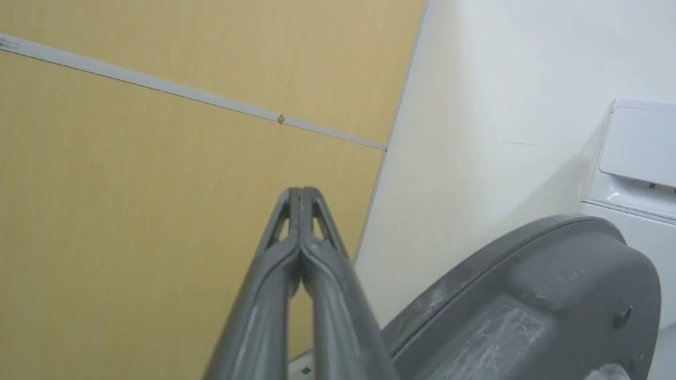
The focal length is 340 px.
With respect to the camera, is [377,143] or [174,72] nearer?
[174,72]

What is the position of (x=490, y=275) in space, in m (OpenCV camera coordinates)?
(0.069, 0.039, 0.160)

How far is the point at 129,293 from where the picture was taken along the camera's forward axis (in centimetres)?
54.3

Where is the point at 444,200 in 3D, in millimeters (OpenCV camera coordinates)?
(312, 32, 1020)

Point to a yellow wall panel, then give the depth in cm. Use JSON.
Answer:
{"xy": [112, 180], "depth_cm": 47.2}

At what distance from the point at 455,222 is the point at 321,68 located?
586mm

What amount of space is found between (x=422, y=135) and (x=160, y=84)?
76.9cm

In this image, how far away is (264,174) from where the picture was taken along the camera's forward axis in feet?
2.327

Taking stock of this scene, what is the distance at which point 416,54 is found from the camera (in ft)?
3.411

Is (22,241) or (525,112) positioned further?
(525,112)

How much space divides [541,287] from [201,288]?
2.092 feet

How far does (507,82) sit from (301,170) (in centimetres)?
60.2

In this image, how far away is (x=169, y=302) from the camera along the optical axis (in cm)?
60.9

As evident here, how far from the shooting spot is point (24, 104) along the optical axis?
0.366 meters

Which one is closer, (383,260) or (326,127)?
(326,127)

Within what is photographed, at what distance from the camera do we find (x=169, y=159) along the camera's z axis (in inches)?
21.00

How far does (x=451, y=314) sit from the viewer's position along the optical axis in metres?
0.148

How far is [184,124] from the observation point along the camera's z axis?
536 millimetres
